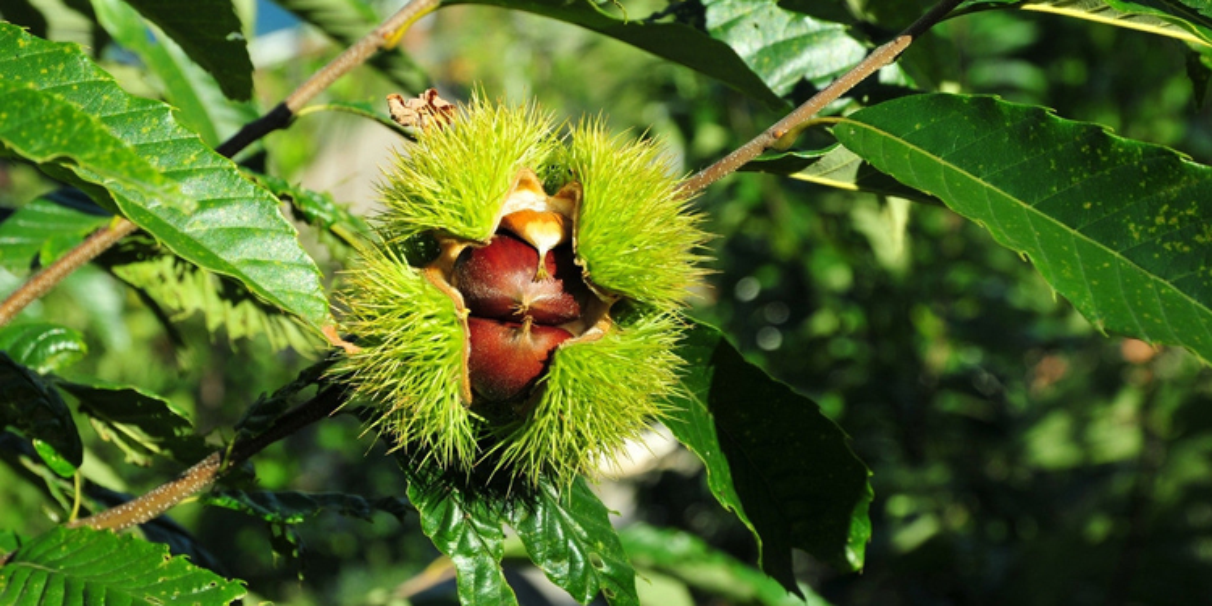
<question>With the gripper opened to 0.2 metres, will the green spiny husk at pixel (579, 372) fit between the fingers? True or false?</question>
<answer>True.</answer>
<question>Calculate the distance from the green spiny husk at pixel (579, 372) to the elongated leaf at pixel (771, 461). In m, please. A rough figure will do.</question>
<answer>Approx. 0.07 metres.</answer>
